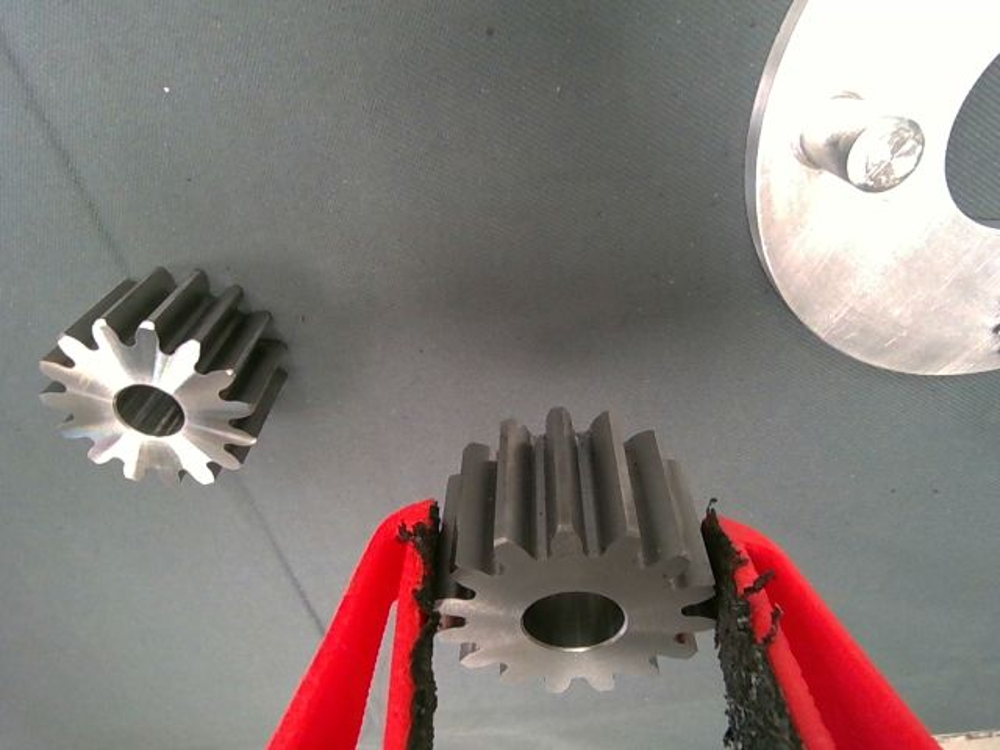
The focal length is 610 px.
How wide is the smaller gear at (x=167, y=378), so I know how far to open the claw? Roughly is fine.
~2 in.
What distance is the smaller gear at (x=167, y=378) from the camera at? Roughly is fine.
~6 in.
